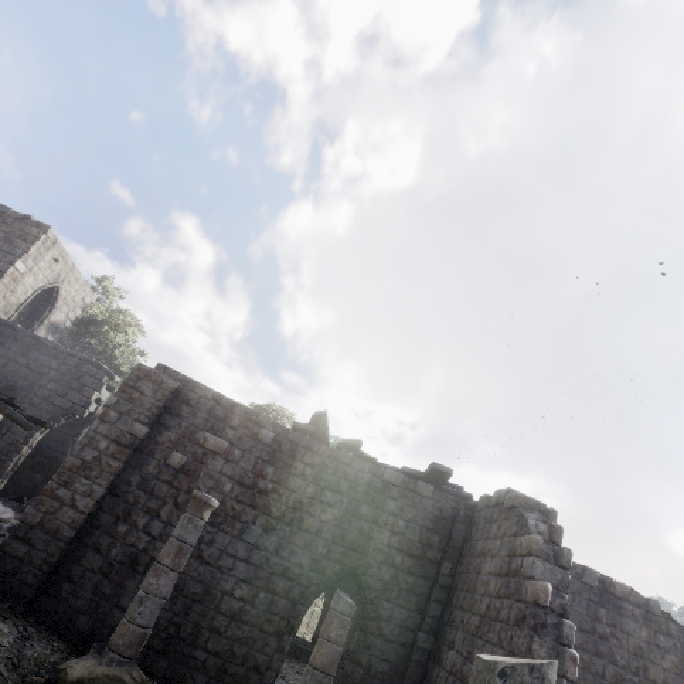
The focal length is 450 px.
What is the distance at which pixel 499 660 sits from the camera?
105 inches

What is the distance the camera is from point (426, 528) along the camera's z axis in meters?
12.3

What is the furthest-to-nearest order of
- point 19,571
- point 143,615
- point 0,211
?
point 0,211, point 19,571, point 143,615

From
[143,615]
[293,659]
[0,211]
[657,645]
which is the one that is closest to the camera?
[143,615]

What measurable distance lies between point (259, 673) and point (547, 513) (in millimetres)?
7655

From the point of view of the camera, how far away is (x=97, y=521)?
11.4 m

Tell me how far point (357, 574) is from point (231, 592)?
323 cm

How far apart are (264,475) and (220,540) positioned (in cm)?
196

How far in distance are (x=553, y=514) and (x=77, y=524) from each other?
11.0 metres

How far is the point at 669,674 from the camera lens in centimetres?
1134

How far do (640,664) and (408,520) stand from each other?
7172 millimetres

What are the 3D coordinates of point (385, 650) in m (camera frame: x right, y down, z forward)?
(1.11, 7.76, 10.81)

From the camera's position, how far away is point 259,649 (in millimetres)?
10552

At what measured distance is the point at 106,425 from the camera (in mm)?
12094

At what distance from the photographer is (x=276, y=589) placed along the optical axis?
1119 cm

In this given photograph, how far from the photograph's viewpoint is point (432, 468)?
1271cm

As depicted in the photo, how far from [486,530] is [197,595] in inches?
287

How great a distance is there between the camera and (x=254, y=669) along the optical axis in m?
10.4

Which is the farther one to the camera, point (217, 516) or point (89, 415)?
point (89, 415)

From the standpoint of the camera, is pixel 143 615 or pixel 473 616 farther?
pixel 473 616

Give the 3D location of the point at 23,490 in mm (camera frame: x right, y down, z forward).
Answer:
(-13994, 6688, 20053)

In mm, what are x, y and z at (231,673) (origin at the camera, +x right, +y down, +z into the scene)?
(-2576, 7841, 10267)

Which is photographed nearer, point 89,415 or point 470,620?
point 470,620
